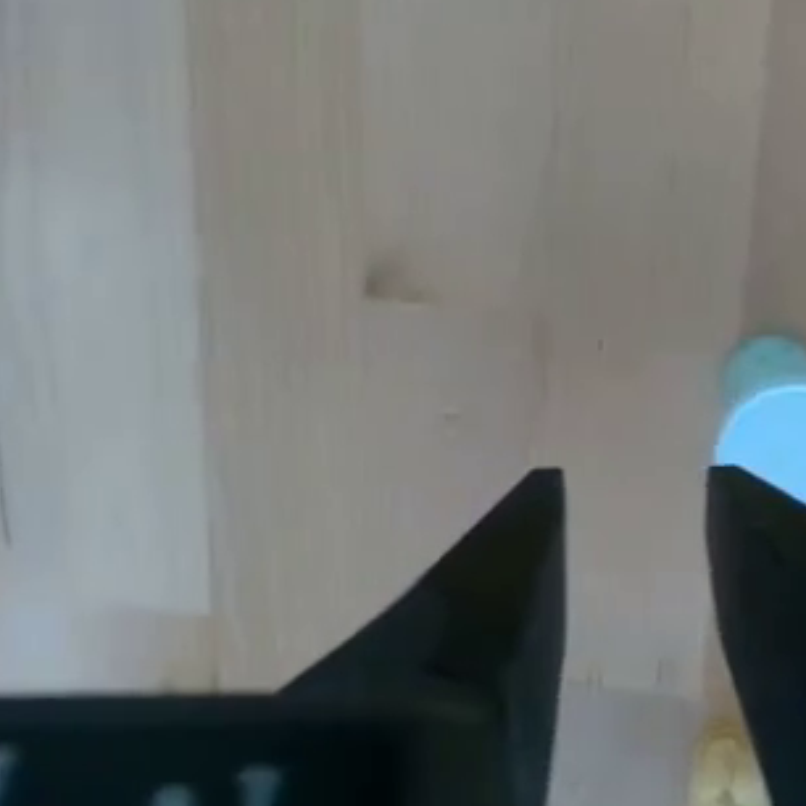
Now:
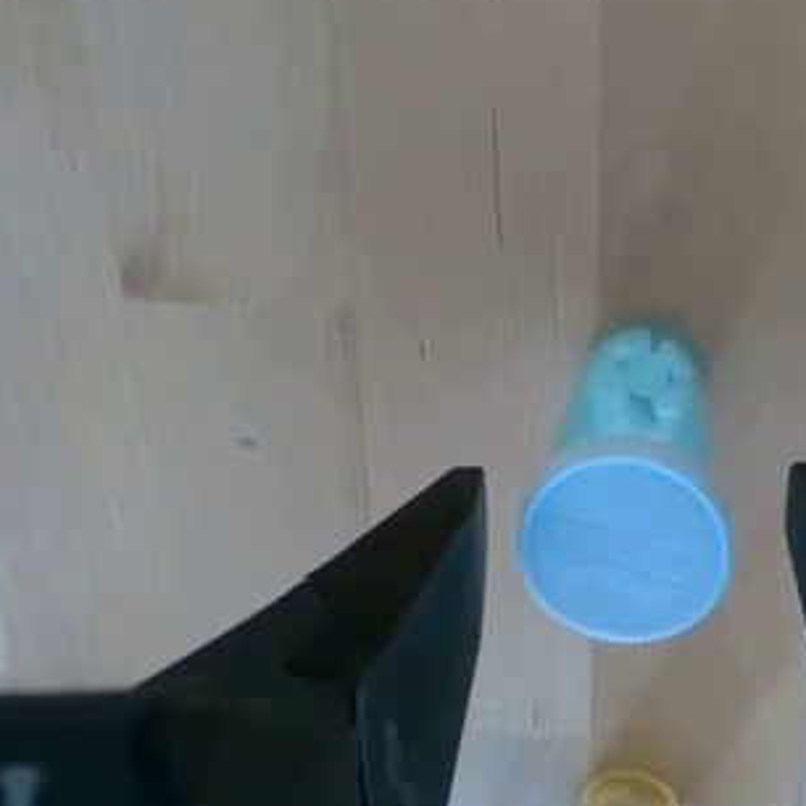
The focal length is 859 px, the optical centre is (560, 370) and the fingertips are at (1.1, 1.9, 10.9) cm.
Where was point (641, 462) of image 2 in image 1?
out of view
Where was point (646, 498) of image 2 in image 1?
out of view
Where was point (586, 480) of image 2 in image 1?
[767, 407]
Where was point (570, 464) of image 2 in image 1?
[747, 401]
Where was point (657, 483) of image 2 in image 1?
out of view
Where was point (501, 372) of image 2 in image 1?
[659, 368]
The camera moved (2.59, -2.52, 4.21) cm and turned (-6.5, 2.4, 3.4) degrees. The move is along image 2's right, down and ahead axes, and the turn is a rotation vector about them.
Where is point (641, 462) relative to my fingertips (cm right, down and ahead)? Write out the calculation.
Same point in image 1: out of view, so can't triangulate
Estimated depth ≈ 10.1 cm
Right of the camera = (x - centre x) × depth / focal length = (641 - 560) × 10.1 / 859 = 1.0 cm
Down from the camera = (y - centre y) × depth / focal length = (462 - 370) × 10.1 / 859 = 1.1 cm
From the fingertips = (right, down, depth) - fingertips = (1.0, 1.1, 10.1) - (1.1, 1.9, 10.9) = (-0.1, -0.8, -0.8) cm
Between the fingers? maybe
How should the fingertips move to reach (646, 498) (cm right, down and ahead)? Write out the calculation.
Same point in image 1: out of view, so can't triangulate
Estimated depth ≈ 10.1 cm
Right of the camera = (x - centre x) × depth / focal length = (646 - 560) × 10.1 / 859 = 1.0 cm
Down from the camera = (y - centre y) × depth / focal length = (498 - 370) × 10.1 / 859 = 1.5 cm
From the fingertips = (right, down, depth) - fingertips = (1.0, 1.5, 10.1) - (1.1, 1.9, 10.9) = (-0.1, -0.4, -0.8) cm
Between the fingers? yes
